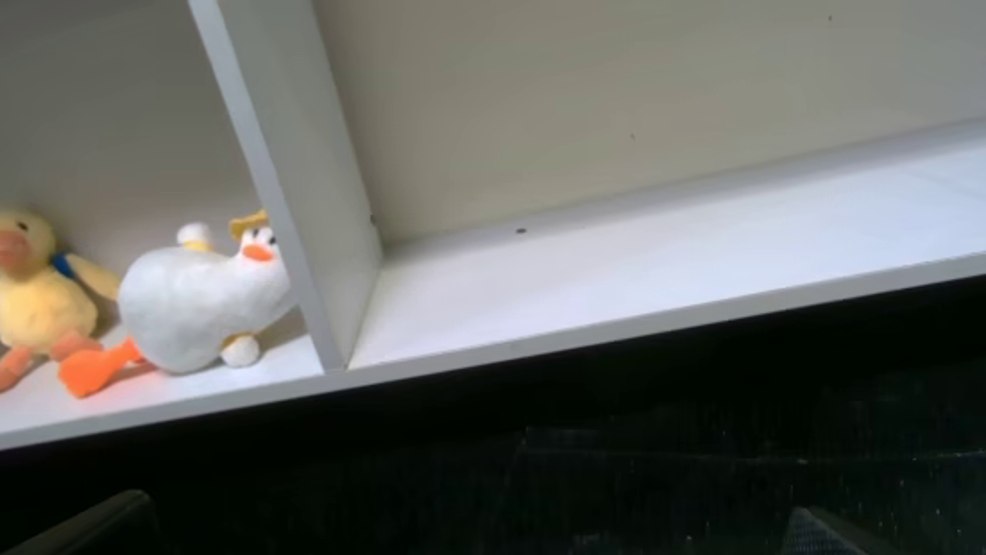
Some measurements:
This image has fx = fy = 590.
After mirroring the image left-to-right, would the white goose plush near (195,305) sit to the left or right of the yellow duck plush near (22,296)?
left
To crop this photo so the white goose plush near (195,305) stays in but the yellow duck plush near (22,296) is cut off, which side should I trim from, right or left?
left
